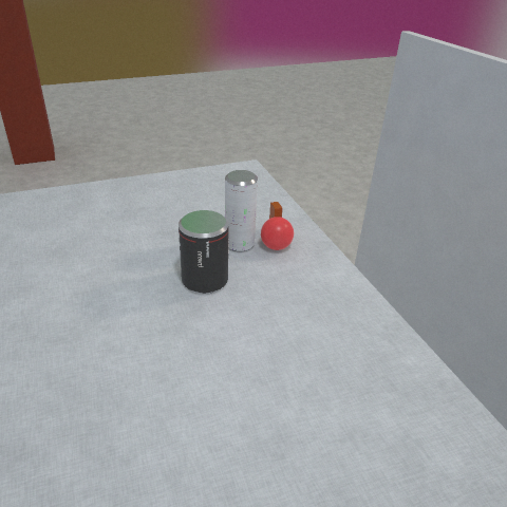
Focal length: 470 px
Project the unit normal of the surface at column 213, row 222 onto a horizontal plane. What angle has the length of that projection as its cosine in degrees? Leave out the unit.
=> 90
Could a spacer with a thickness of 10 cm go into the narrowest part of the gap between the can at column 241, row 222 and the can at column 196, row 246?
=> no
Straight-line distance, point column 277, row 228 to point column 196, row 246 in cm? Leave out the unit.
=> 17
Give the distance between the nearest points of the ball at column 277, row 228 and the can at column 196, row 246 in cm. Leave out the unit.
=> 9
